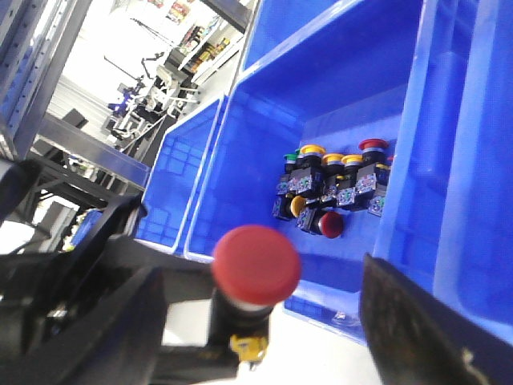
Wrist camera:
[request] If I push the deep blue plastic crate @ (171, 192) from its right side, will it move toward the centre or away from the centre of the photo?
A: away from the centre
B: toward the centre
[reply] A
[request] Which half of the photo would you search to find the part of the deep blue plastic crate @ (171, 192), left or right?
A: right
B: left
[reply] B
